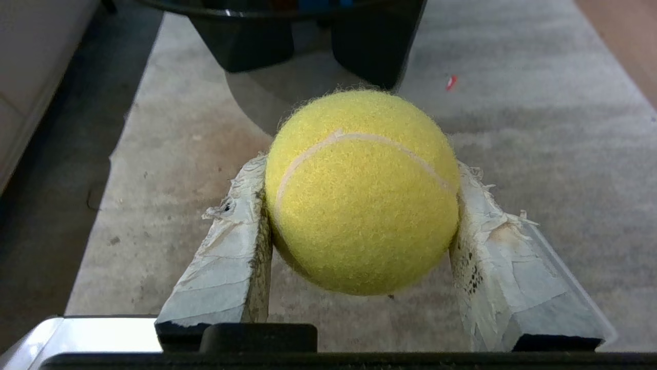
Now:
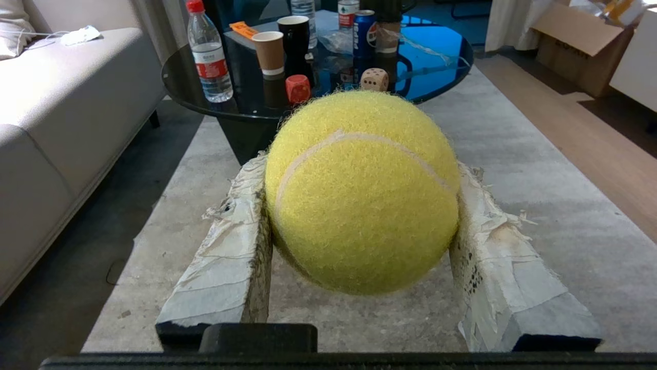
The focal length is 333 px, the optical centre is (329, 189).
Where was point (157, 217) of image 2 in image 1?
[132, 130]
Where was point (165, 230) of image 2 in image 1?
[142, 147]
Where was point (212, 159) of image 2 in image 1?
[186, 55]
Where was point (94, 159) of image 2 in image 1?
[36, 65]
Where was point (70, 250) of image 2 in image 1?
[41, 172]
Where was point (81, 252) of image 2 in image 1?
[55, 174]
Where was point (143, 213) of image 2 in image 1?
[115, 126]
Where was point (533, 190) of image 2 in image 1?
[560, 92]
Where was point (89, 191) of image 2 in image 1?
[41, 105]
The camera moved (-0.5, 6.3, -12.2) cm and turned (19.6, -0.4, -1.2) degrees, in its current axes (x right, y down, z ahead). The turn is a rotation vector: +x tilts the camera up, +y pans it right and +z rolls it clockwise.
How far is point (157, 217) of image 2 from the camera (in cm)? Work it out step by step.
Same point in image 1: (132, 130)
Lens distortion: small
Corrected for the turn = (132, 130) rotated by (-19.6, 0.4, 1.2) degrees = (136, 241)
Shift in y = 241 - 217 = 24 px
Pixels from centre = 241 - 189 = 52 px
Depth = (focal length * move down - pixels from centre * move ahead) / shift = (333 * 6.3 - 52 * (-12.2)) / 24 = (2097.9 - (-634.4)) / 24 = 2732.3 / 24 = 113.8 cm
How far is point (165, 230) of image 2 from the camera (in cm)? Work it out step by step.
Same point in image 1: (142, 147)
Lens distortion: small
Corrected for the turn = (142, 147) rotated by (-19.6, 0.4, 1.2) degrees = (142, 258)
Shift in y = 258 - 230 = 28 px
Pixels from centre = 258 - 189 = 69 px
Depth = (focal length * move down - pixels from centre * move ahead) / shift = (333 * 6.3 - 69 * (-12.2)) / 28 = (2097.9 - (-841.8)) / 28 = 2939.7 / 28 = 105.0 cm
